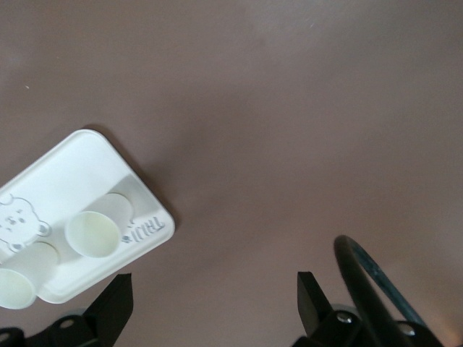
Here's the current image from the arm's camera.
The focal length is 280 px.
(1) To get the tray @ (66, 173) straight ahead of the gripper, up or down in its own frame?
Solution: up
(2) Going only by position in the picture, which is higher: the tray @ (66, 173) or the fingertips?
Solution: the tray @ (66, 173)
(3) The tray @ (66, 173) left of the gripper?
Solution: yes
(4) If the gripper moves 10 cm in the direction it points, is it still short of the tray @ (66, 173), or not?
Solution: yes
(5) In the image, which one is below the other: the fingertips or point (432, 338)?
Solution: point (432, 338)
